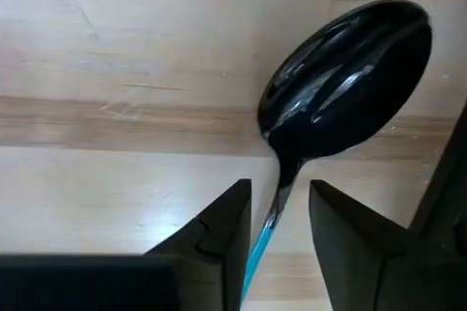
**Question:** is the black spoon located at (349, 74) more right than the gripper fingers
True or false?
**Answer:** true

